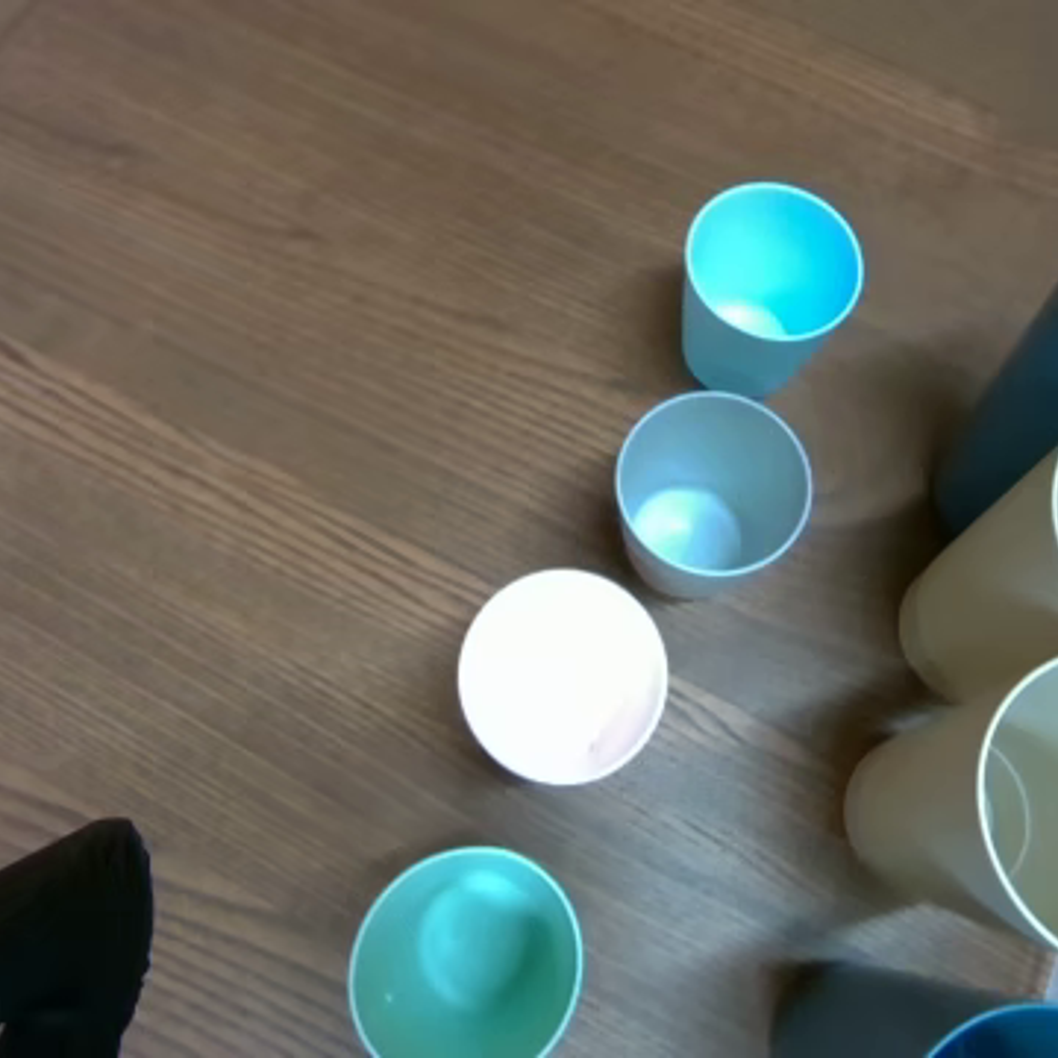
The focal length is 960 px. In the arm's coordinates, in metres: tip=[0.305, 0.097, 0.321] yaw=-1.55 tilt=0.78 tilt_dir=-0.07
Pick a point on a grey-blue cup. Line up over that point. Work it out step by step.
Grey-blue cup: pixel (712, 459)
Spot straight below the gripper: (550, 853)
Offset right in the image ≈ 0.065 m
Offset up in the image ≈ 0.167 m
Image right, in the arm's axes = (cos(yaw), sin(yaw)) = (cos(-1.55), sin(-1.55)) = (0.021, -1.000)
Image up, in the arm's axes = (-sin(yaw), cos(yaw)) = (1.000, 0.021)
Move = offset right · image right + offset up · image up = 0.065 · (0.021, -1.000) + 0.167 · (1.000, 0.021) = (0.168, -0.061) m
New position = tip + move = (0.305, 0.097) + (0.168, -0.061) = (0.473, 0.036) m
Distance to move = √(0.168² + (-0.061)²) = 0.179 m
Lined up already (within 0.02 m)? 0.179 ≥ 0.02, so no
